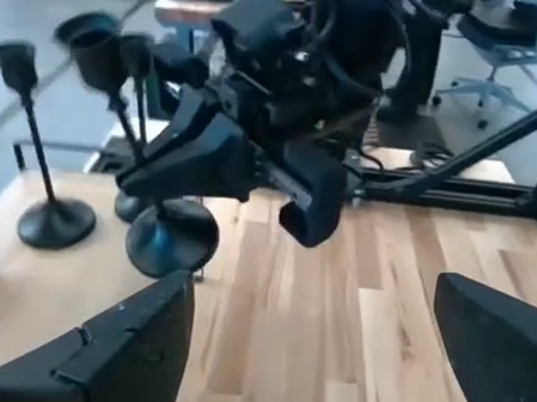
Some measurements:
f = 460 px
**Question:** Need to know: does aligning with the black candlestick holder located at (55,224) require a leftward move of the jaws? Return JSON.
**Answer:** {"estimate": true}

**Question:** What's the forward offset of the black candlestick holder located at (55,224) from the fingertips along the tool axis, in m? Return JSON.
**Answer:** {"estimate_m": 0.293}

